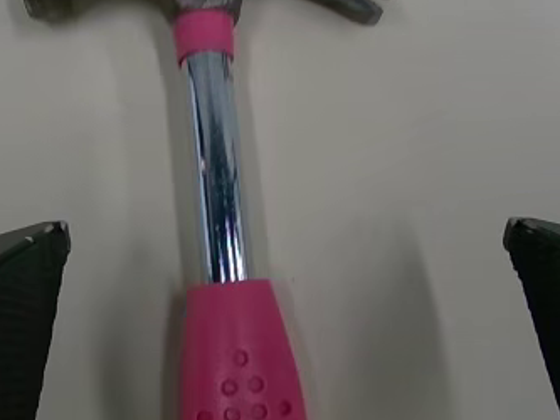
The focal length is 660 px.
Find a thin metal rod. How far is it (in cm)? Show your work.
Position in the image: (209, 69)
Endpoints: (207, 52), (227, 281)
Size in pixels = sqrt((227 - 207)^2 + (281 - 52)^2) = 230 px
True size ≈ 4.5 cm
Depth = focal length * true size / size in pixels = 660 * 4.5 / 230 = 12.9 cm
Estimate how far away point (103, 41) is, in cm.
14.3
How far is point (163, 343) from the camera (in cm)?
12.8
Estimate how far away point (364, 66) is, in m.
0.142
